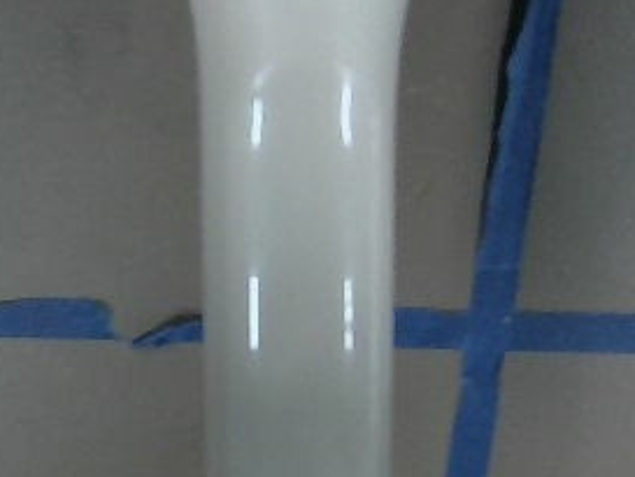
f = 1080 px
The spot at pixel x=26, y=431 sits 0.243 metres from the camera.
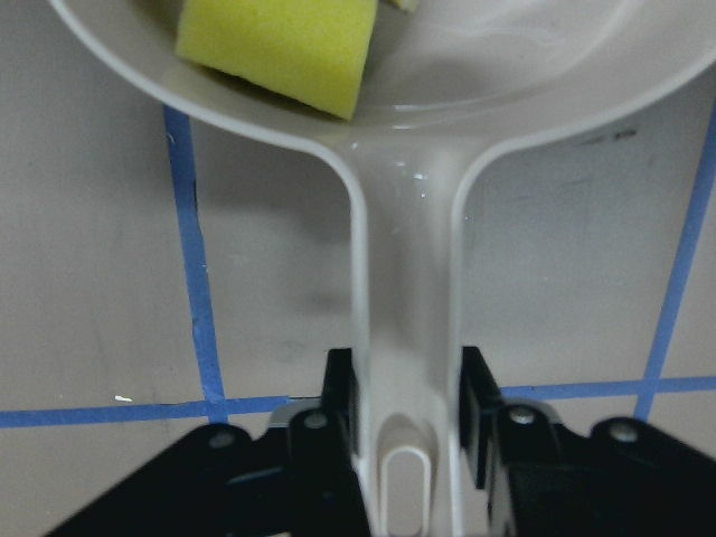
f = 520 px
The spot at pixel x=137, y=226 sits 0.229 metres from the camera.
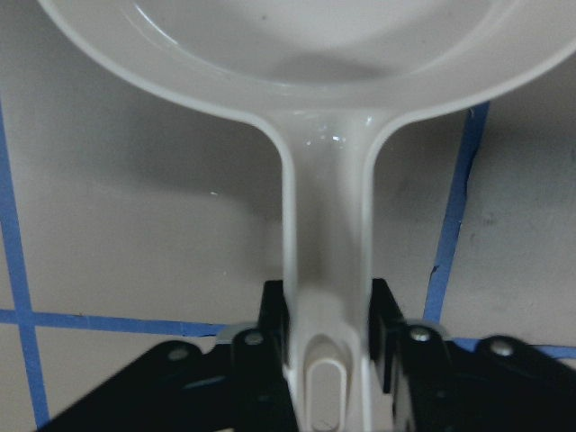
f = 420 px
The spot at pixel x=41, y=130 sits 0.210 metres from the camera.
